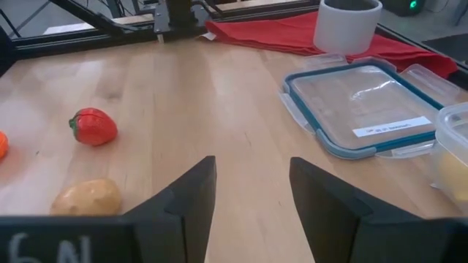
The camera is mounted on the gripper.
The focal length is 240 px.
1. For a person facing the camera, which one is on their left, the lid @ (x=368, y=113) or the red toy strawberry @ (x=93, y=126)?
The lid
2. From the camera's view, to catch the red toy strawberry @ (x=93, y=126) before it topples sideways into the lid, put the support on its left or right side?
Right
